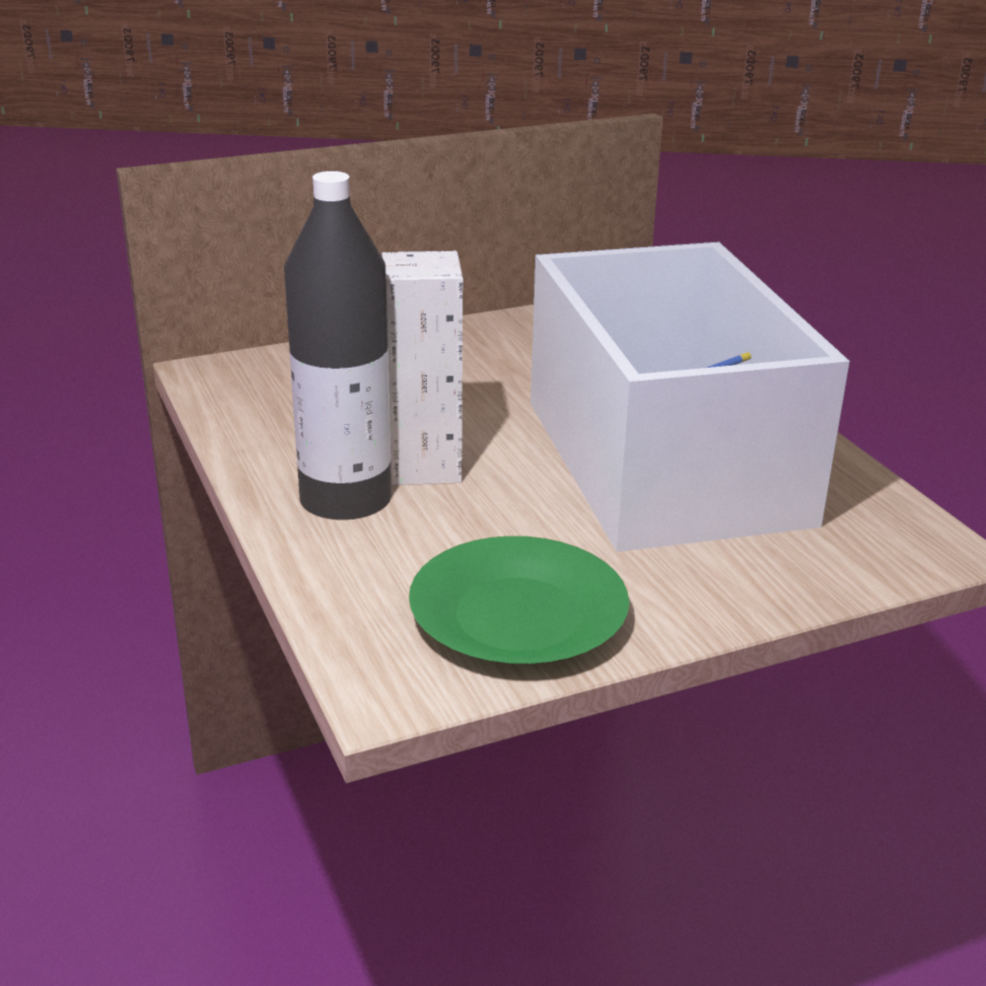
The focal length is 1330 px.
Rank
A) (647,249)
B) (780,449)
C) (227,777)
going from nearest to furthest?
(780,449) < (647,249) < (227,777)

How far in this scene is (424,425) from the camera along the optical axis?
49.63 inches

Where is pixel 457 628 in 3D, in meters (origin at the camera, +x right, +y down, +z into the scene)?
(-0.029, 0.110, 1.084)

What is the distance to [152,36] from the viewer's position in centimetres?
436.9

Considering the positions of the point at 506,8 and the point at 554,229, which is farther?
the point at 506,8

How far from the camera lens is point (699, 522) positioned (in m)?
1.202

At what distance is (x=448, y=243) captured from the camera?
159.5cm

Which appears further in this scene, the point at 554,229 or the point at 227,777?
the point at 227,777

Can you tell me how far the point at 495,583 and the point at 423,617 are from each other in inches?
3.73

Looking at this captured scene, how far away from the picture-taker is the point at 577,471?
50.94 inches

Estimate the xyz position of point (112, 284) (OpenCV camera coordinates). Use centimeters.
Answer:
(-95.7, -52.5, 335.1)

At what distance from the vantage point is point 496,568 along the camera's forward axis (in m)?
1.155

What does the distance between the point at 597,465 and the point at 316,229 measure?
1.089 feet

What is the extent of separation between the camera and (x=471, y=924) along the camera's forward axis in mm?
1617

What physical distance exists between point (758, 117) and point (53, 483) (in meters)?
2.781

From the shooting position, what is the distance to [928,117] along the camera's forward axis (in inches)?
169.49

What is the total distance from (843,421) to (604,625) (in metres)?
1.835
